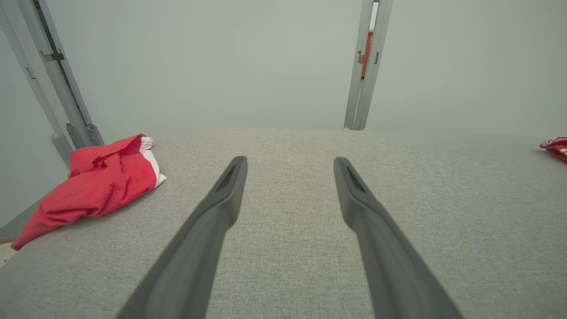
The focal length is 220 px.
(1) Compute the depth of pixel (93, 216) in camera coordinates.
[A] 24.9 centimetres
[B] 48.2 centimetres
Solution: [A]
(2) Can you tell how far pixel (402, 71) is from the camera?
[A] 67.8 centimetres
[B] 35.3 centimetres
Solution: [A]
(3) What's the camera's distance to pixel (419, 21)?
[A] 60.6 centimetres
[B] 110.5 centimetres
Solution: [A]
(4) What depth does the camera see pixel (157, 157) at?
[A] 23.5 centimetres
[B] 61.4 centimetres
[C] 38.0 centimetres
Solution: [C]
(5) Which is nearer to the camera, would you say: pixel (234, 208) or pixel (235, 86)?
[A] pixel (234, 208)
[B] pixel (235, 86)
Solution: [A]
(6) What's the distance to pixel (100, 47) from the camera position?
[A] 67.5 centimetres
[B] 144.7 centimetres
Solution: [A]
